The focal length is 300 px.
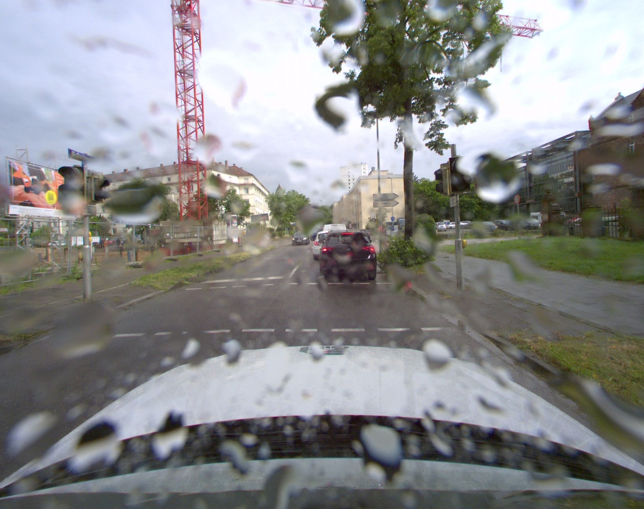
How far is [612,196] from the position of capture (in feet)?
159

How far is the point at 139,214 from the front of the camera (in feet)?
141

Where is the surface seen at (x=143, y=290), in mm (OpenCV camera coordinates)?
(-5104, 1001, 8716)

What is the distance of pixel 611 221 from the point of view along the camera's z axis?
1654 centimetres

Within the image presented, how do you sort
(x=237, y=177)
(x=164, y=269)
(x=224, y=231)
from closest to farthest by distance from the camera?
(x=164, y=269), (x=224, y=231), (x=237, y=177)

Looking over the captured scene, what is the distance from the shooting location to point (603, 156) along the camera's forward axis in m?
49.2

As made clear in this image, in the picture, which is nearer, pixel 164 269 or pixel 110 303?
pixel 110 303

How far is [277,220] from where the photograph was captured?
217ft

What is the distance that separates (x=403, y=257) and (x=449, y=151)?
4.43 m

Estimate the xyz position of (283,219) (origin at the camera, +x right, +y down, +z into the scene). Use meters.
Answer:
(-8.23, -7.47, 64.55)

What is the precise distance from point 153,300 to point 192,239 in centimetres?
2191

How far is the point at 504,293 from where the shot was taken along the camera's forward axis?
624 centimetres

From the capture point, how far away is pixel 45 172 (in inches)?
475

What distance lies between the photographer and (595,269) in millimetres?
7532

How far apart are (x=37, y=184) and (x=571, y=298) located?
56.3 ft

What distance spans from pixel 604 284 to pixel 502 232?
113ft

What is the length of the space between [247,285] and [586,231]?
1953 centimetres

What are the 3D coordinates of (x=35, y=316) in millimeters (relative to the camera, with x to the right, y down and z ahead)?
(-5528, 1170, 5908)

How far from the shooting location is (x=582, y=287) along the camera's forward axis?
6.20 metres

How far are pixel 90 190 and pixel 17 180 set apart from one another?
22.8 feet

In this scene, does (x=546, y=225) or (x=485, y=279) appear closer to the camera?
(x=485, y=279)

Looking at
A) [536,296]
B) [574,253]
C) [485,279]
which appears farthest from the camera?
[574,253]

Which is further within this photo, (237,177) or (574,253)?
(237,177)
